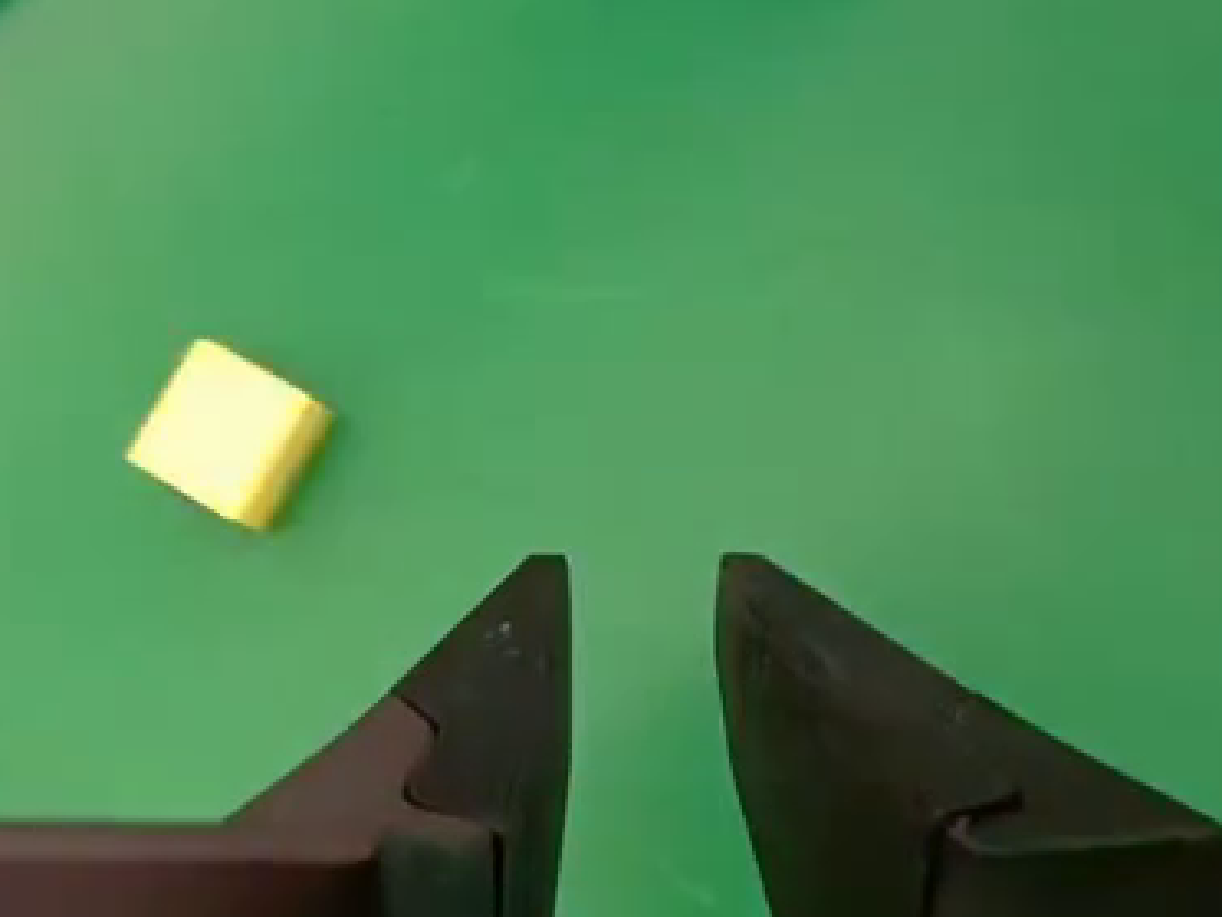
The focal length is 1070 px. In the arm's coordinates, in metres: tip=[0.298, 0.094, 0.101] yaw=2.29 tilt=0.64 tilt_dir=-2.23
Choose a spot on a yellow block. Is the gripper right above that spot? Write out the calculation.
Yellow block: at (231, 432)
Going straight down, the gripper lands at: (673, 677)
Error right in the image ≈ -0.086 m
Error up in the image ≈ 0.049 m
Image right, in the arm's axes = (cos(yaw), sin(yaw)) = (cos(2.29), sin(2.29)) = (-0.659, 0.752)
Image up, in the arm's axes = (-sin(yaw), cos(yaw)) = (-0.752, -0.659)
Move = error right × image right + error up × image up = -0.086 × (-0.659, 0.752) + 0.049 × (-0.752, -0.659) = (0.020, -0.097) m
Goal = tip + move = (0.298, 0.094) + (0.020, -0.097) = (0.318, -0.003) m
Length of the move = √(0.020² + (-0.097)²) = 0.099 m
Lined up (within 0.02 m)? 0.099 ≥ 0.02, so no
